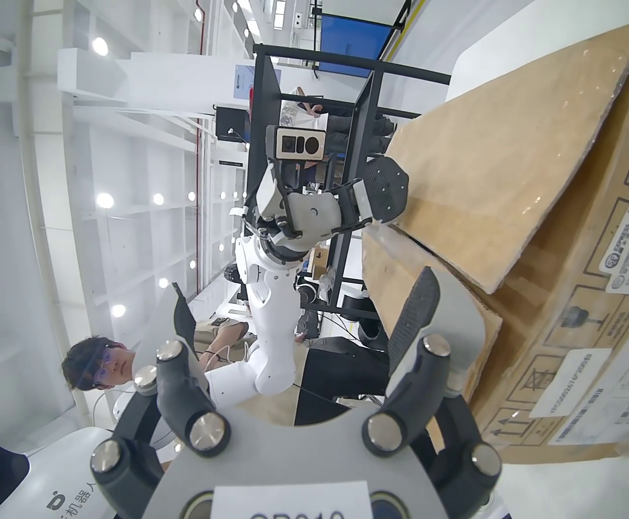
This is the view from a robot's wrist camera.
Depth reading at the spot at (153,249)? No need to be exact.
=> roughly 4744 millimeters
Which is farther away in this picture, the spot at (474,334) or the spot at (465,126)?
=> the spot at (465,126)
how about the spot at (240,84), is it farther than 1400 millimeters from the camera
=> yes
